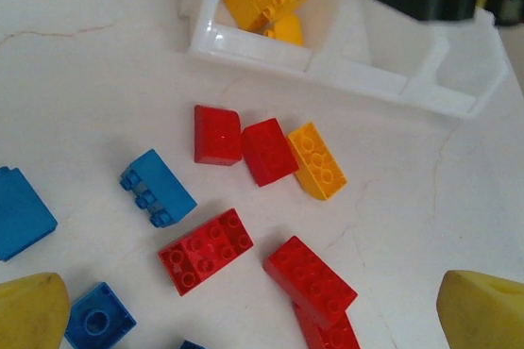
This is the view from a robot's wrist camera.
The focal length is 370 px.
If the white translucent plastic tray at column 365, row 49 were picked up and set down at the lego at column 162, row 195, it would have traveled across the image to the left.
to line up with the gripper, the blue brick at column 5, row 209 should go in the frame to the right.
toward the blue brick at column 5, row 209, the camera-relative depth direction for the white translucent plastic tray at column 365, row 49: closer
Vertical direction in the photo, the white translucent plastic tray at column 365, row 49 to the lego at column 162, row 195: down.
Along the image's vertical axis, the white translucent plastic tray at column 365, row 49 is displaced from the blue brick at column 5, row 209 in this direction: up.
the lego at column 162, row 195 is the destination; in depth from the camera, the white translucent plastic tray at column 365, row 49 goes closer
